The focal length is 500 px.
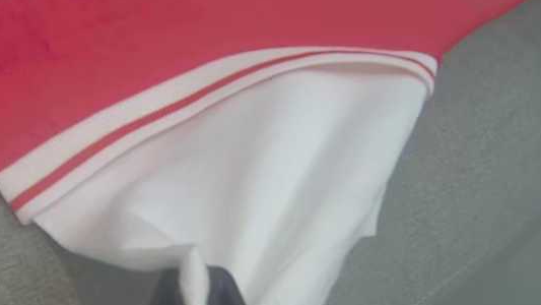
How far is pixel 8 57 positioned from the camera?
0.154m

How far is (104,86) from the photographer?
0.160 m

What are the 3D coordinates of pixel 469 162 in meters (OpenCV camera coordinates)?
(0.111, 0.007, 0.298)

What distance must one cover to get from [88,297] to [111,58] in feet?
0.262

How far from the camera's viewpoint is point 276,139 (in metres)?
0.154

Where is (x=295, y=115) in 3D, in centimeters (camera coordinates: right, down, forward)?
(0.8, -1.1, 16.2)

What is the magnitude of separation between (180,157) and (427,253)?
154mm

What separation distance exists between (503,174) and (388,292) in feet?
0.416

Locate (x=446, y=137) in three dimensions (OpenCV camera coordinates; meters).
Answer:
(0.096, -0.007, 0.293)

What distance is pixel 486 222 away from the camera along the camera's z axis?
0.288 metres

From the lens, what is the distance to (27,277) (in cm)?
14.7

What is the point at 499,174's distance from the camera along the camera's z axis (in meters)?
0.309

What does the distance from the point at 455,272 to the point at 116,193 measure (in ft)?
0.612

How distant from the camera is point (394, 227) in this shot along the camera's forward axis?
0.806 ft

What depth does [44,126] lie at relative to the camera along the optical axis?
0.149 m

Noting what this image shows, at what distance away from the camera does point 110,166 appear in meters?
0.149
